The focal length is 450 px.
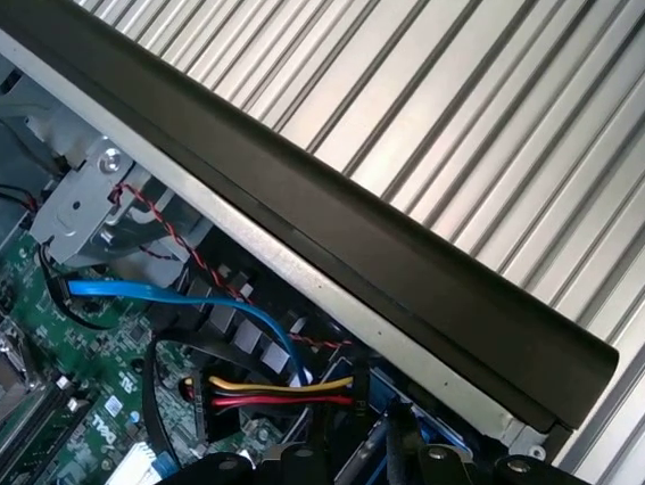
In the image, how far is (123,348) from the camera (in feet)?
1.162

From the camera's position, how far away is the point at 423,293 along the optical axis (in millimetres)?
158

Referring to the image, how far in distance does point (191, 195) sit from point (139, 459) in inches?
9.01

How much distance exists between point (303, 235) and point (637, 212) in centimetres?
25.9

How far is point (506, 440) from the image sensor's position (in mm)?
141

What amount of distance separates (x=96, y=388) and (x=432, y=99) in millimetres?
356

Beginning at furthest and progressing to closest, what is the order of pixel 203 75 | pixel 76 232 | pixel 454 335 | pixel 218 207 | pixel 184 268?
pixel 203 75 > pixel 76 232 > pixel 184 268 > pixel 218 207 > pixel 454 335

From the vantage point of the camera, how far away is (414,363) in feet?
0.505

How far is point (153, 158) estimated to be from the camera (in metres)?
0.205

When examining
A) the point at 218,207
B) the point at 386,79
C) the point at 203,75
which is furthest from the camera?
the point at 203,75

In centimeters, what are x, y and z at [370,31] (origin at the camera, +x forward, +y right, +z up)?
(39.6, 4.2, 18.6)

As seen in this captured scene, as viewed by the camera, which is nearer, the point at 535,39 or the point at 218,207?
the point at 218,207

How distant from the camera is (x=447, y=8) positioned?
38.1 cm

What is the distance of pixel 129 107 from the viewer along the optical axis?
216 millimetres

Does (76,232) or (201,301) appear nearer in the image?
(201,301)

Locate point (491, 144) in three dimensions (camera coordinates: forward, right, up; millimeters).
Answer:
(343, 130, 75)

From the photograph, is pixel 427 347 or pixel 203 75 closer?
pixel 427 347

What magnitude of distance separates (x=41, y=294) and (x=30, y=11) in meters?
0.236

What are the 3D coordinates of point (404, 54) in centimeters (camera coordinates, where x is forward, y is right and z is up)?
(38.1, 7.0, 16.0)

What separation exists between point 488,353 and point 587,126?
259 mm

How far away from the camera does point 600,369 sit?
13.9 cm

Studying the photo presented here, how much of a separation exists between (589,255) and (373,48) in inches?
9.51

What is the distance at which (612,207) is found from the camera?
0.309m
